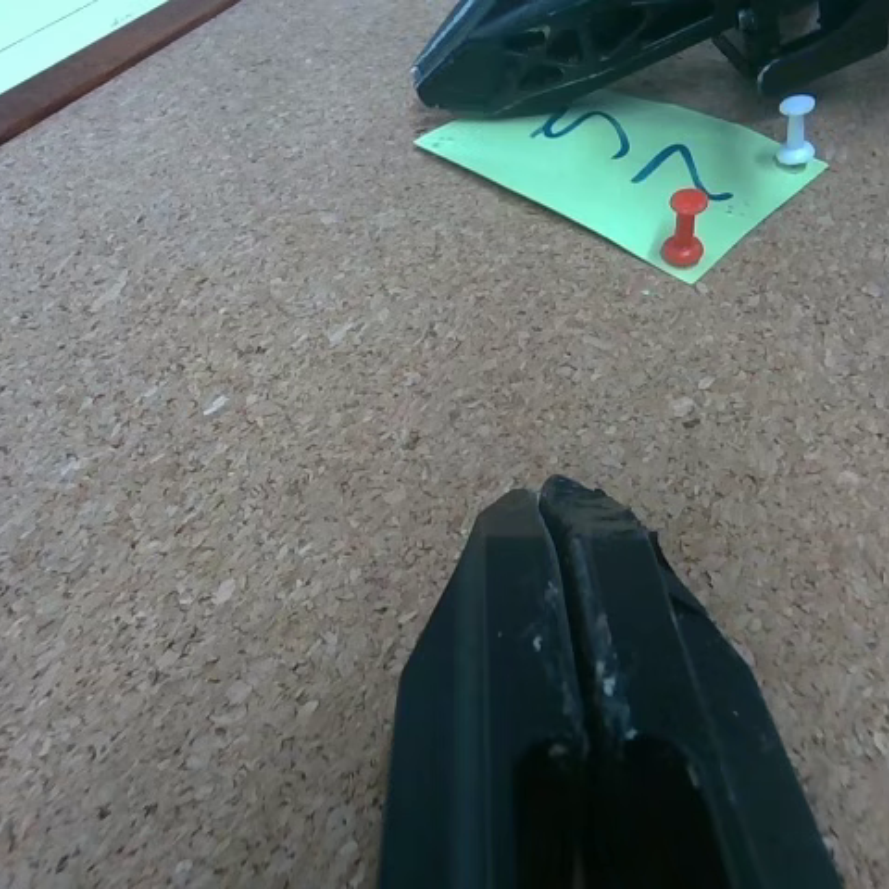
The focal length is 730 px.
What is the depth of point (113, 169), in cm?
17.2
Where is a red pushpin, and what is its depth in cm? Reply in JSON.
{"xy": [686, 223], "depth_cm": 13.3}
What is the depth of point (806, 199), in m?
0.152
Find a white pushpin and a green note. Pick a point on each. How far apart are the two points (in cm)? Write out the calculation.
White pushpin: pixel (797, 126), depth ≈ 15.2 cm
Green note: pixel (604, 152), depth ≈ 16.5 cm
Difference across the image ≈ 3.9 cm
Depth difference = 16.5 - 15.2 = 1.3 cm
Total distance = sqrt(difference across the image^2 + depth difference^2) = sqrt(3.9^2 + 1.3^2) = 4.1 cm
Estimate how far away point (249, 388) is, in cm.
12.6
